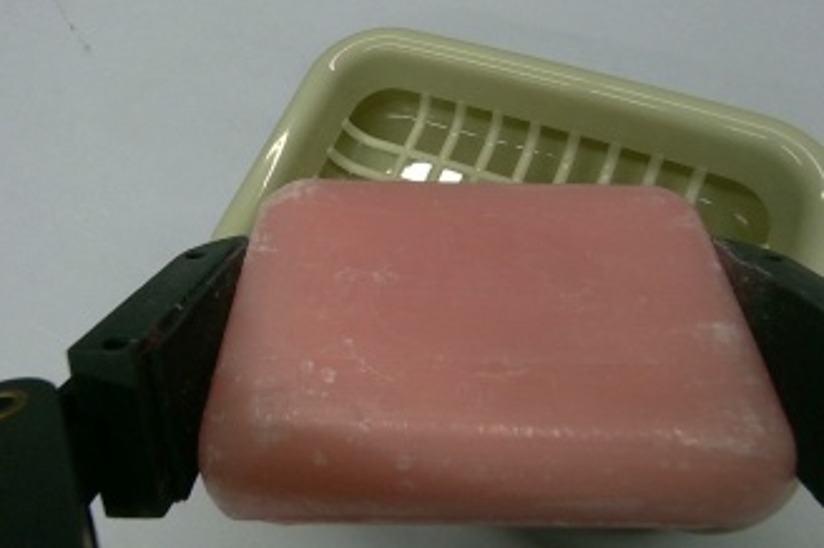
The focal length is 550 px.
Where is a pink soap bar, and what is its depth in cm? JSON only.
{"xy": [491, 368], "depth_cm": 6.9}
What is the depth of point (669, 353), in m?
0.071
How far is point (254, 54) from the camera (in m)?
0.183
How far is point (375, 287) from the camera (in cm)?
7.7
